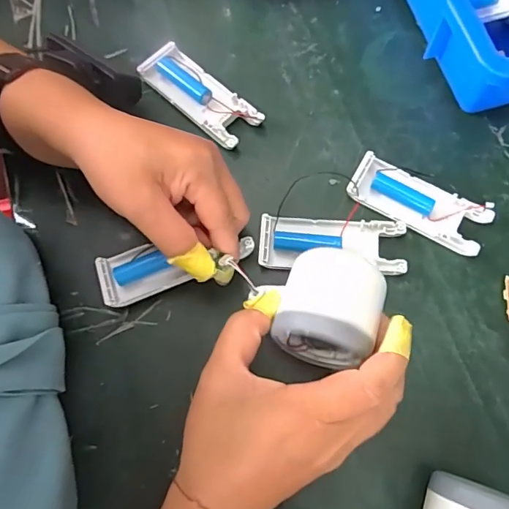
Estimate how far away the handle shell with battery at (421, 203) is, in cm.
34.0
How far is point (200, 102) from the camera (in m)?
0.356
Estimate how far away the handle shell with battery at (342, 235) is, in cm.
33.1
